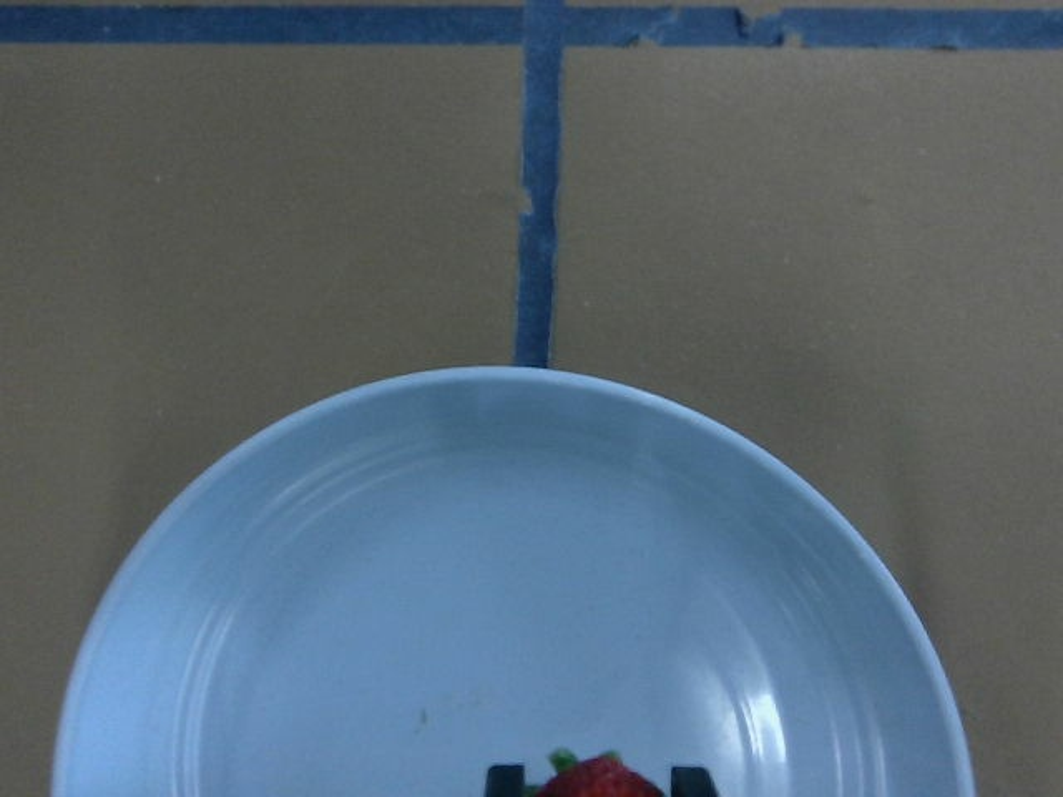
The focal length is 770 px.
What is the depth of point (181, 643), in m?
0.180
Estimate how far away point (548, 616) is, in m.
0.184
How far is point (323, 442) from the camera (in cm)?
17.2
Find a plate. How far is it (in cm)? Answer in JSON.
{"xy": [417, 580], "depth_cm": 18.6}
